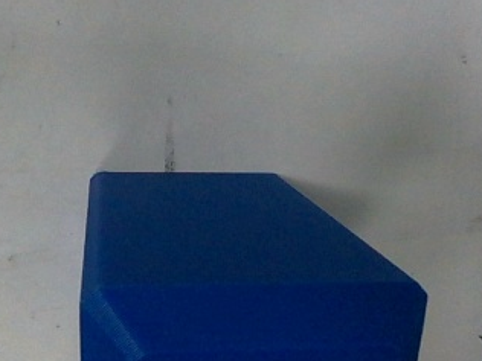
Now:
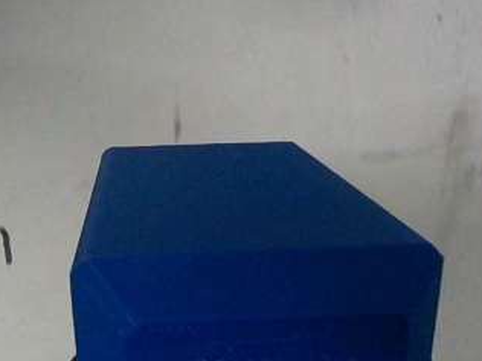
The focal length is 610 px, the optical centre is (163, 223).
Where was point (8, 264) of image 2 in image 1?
out of view
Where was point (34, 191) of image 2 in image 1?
out of view
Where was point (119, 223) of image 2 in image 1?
on the gripper
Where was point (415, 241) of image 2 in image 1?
on the gripper
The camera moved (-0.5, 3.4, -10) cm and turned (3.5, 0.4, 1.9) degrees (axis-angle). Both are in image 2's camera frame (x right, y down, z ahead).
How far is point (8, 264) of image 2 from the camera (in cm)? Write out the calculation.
In image 1: out of view, so can't triangulate
Depth by eye ≈ 24.6 cm
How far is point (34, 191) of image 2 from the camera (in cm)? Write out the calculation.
In image 1: out of view, so can't triangulate
Depth by eye ≈ 24.1 cm
